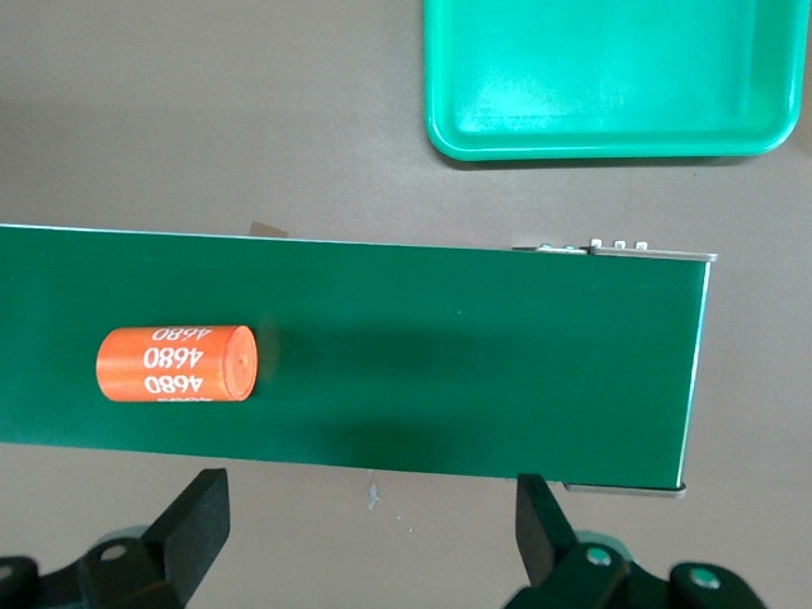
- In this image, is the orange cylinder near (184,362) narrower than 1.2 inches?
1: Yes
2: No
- 2: No
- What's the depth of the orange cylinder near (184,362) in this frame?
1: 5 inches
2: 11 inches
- 2: 11 inches
